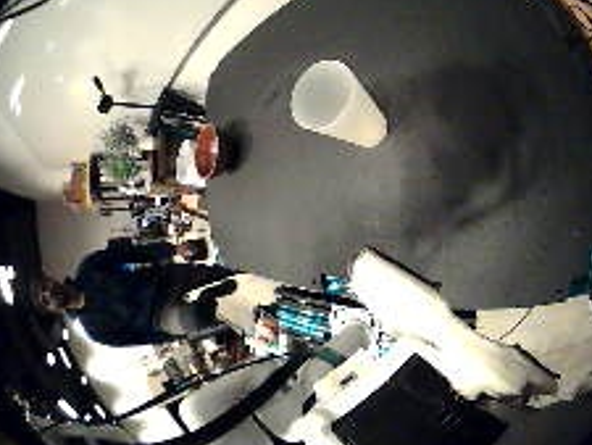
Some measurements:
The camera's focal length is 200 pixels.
### Which is closest to the camera between pixel (196, 104) and the reddish-brown container near (209, 148)?
the reddish-brown container near (209, 148)

### Estimate the distance between the camera and the white cup near (335, 101). A rough figure will do.
~11 inches

### Find the distance between pixel (406, 235) and the camera. A rough figure will do.
~13 inches

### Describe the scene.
A wide, tilted view shows a dark grey surface with a whitish cup lying on it and a reddish-brown container near its edge. White and black robot parts are at the bottom. A person in dark clothes and a cluttered room are visible to the side.

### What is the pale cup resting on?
The dark grey tabletop.

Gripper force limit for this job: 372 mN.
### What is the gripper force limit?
372 mN.

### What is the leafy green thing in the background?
It looks like a plant.

### Camera distance of the dark grey table near (488, 148)? A rough figure will do.
~8 inches

